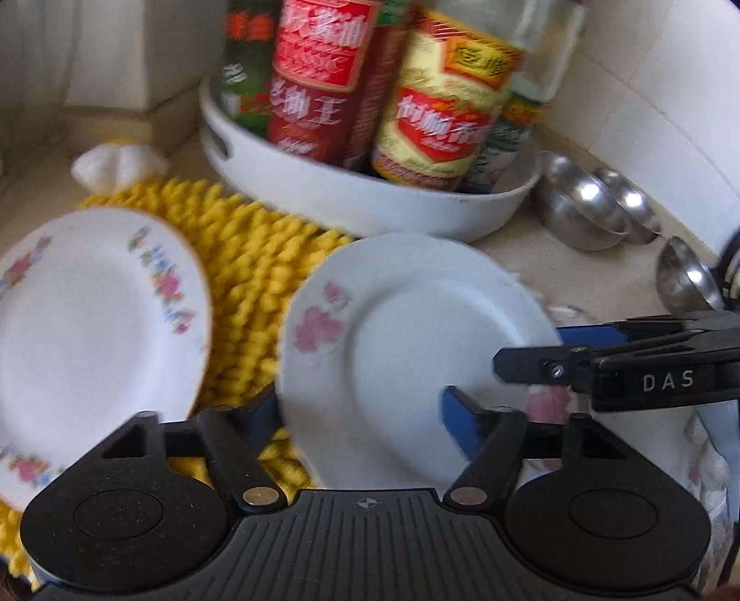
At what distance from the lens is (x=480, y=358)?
0.194 metres

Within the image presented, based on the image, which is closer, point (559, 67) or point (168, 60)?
point (559, 67)

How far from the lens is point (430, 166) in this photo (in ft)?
0.611

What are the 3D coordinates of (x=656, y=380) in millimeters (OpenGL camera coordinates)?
(100, -27, -91)

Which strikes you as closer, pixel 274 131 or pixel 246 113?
pixel 274 131

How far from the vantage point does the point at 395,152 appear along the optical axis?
18.8 cm

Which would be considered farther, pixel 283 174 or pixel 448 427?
pixel 283 174

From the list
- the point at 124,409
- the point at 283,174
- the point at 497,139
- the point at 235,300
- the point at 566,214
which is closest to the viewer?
the point at 124,409

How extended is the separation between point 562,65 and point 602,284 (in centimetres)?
20.9

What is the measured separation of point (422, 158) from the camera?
18.3 centimetres

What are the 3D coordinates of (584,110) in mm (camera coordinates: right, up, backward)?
(290, 257, -364)

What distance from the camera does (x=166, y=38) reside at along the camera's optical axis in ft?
0.605

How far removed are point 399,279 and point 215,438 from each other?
0.141 metres

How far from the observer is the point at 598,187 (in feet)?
1.007

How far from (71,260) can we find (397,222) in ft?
0.659

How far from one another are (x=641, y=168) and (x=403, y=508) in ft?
1.879

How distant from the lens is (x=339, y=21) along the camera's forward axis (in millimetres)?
117

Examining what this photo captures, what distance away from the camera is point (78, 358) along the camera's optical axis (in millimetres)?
130

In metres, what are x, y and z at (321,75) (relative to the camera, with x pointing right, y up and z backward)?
(-0.022, 0.105, -0.140)

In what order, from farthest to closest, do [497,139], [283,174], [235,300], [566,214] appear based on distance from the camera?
[566,214] > [497,139] > [283,174] > [235,300]

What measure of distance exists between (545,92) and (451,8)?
0.354 ft

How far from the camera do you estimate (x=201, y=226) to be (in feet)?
0.624

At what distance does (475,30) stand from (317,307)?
151 millimetres
